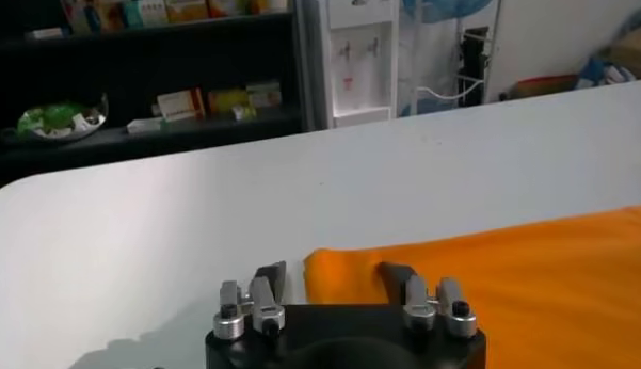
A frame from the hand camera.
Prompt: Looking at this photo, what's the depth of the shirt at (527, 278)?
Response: 21.4 cm.

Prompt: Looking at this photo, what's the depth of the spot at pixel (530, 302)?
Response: 20.0 cm.

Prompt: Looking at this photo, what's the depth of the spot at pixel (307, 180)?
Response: 33.5 cm.

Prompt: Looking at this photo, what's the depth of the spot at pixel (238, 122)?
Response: 143.3 cm.

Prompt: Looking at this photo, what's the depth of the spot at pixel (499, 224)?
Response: 25.9 cm.

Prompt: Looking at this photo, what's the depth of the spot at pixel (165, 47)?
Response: 146.6 cm.

